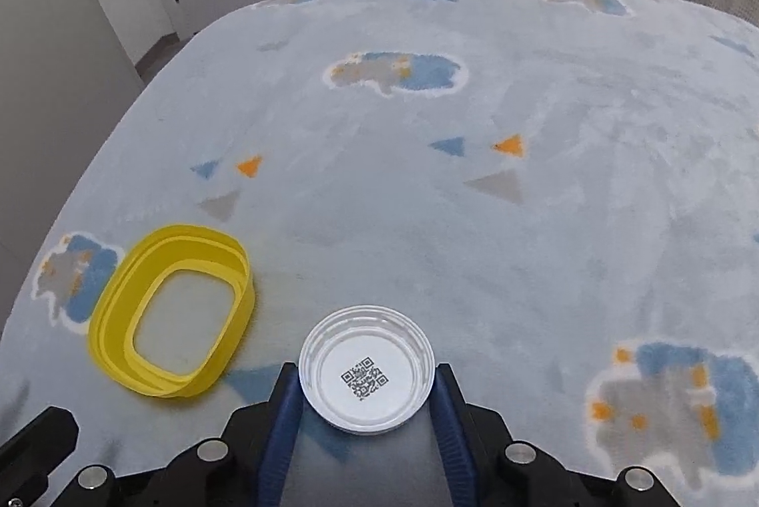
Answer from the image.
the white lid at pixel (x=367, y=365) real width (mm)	41
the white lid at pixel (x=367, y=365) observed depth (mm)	125
